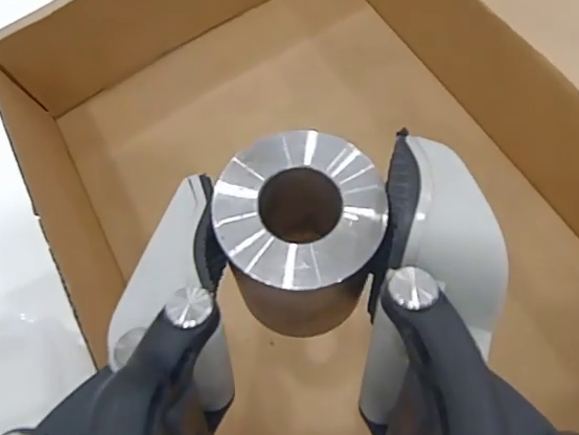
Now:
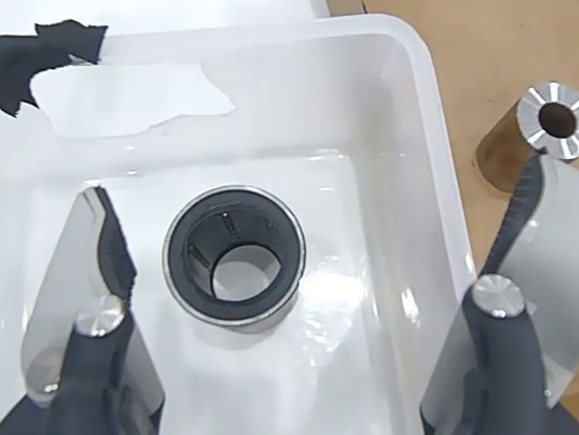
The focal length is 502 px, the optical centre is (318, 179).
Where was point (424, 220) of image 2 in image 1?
out of view
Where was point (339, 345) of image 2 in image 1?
out of view
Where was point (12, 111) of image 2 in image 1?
out of view
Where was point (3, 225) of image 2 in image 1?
out of view
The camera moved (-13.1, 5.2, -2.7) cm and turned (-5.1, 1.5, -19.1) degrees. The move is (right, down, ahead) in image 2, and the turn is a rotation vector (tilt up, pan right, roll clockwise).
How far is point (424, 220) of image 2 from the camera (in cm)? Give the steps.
Same point in image 1: out of view, so can't triangulate
Depth by eye ≈ 17.8 cm
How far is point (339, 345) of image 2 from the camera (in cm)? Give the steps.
Same point in image 1: out of view, so can't triangulate
Depth by eye ≈ 23.7 cm
